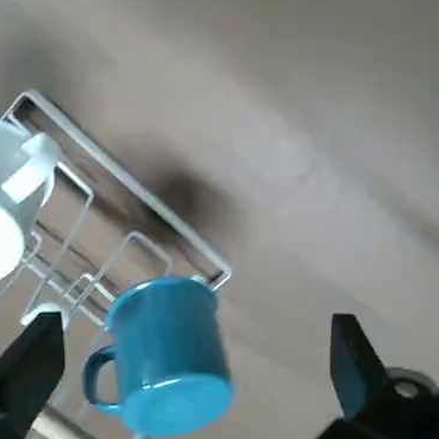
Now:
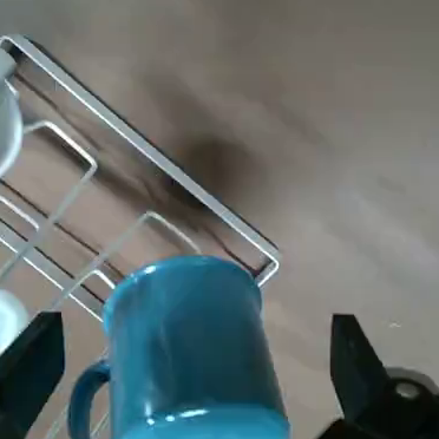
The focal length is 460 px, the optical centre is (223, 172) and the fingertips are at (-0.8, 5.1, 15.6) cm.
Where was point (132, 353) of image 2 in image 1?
[130, 343]
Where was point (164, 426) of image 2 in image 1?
[155, 390]
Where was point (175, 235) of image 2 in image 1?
[153, 250]
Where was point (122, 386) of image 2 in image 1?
[124, 364]
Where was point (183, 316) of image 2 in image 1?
[165, 318]
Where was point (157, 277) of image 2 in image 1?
[146, 292]
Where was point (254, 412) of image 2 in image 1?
[212, 379]
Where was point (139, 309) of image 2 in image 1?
[133, 314]
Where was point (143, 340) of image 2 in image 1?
[137, 335]
